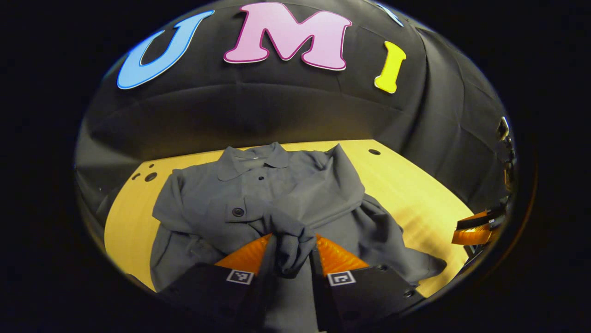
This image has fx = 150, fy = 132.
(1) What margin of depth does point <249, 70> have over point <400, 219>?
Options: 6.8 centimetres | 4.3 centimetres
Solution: 4.3 centimetres
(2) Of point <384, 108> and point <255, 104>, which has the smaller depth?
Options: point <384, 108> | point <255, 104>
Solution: point <255, 104>
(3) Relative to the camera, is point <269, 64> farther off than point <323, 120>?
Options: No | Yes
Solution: No
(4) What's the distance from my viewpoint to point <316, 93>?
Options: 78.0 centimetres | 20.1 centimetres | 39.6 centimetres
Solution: 39.6 centimetres
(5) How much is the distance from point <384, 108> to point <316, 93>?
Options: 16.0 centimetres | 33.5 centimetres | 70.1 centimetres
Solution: 33.5 centimetres
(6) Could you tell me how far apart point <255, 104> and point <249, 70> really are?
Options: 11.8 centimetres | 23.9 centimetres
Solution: 11.8 centimetres
